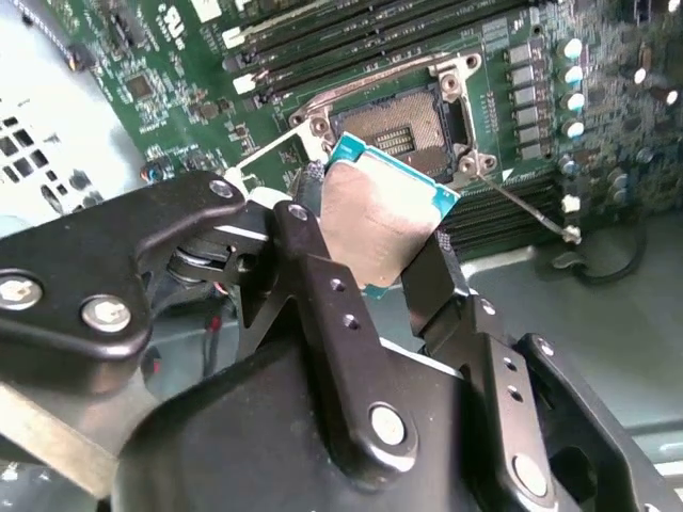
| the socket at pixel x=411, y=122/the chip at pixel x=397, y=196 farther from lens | socket |
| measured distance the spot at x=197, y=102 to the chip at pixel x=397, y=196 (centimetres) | 14.4 |
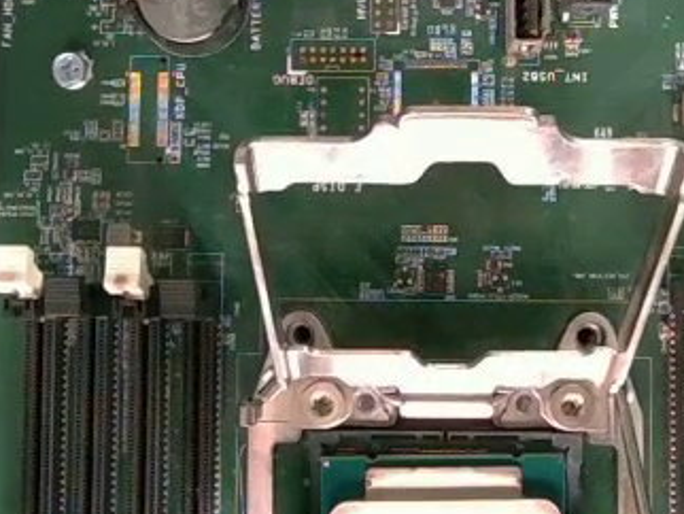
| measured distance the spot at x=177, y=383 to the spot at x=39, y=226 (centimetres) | 4.2 |
